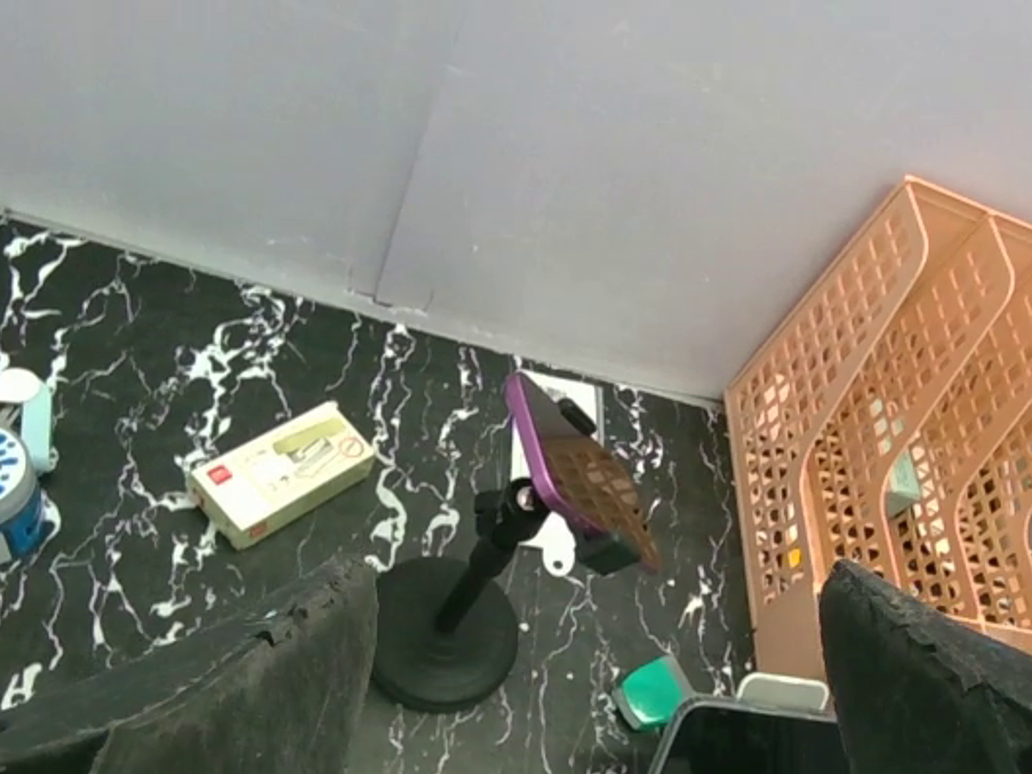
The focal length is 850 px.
Where in the image do you see a white box, and how far from the camera (in cm)? Answer in JSON. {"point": [282, 472], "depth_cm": 57}
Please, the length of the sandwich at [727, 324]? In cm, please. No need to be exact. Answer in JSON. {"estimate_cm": null}
